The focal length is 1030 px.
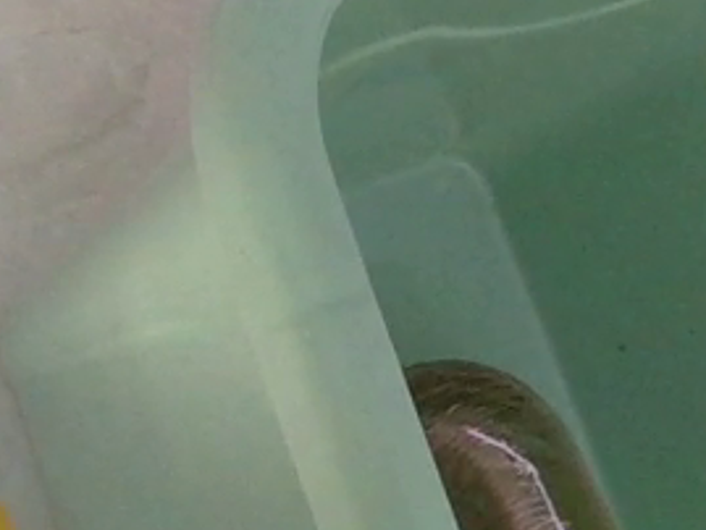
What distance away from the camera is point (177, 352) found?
0.641 feet

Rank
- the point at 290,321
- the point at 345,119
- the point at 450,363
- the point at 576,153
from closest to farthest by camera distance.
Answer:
1. the point at 290,321
2. the point at 345,119
3. the point at 450,363
4. the point at 576,153

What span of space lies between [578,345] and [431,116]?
0.442ft

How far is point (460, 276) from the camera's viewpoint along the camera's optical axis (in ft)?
1.318

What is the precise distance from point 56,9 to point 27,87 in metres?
0.030

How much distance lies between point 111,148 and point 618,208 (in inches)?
7.03

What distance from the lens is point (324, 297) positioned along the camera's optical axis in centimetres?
13.3

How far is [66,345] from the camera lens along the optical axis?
0.248 meters

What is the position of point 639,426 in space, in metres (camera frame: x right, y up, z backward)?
(0.110, -0.062, -0.395)

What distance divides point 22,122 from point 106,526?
128 millimetres

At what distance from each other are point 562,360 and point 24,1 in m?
0.239

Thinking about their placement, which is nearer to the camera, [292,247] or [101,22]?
[292,247]

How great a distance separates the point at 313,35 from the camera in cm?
14.1

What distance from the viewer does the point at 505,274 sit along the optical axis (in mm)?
415

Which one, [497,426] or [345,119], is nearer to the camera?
[345,119]

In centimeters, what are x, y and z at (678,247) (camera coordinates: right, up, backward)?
(11.6, 0.6, -35.8)

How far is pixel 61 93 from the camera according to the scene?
1.075 ft

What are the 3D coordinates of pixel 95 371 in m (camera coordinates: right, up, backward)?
(-0.056, -0.023, -0.235)

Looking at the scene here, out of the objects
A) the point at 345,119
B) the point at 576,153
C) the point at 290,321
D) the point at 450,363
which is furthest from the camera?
the point at 576,153

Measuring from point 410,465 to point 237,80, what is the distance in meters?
0.055

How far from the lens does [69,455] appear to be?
269 millimetres

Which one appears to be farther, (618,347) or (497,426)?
(618,347)

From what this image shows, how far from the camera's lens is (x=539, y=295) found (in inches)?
16.24
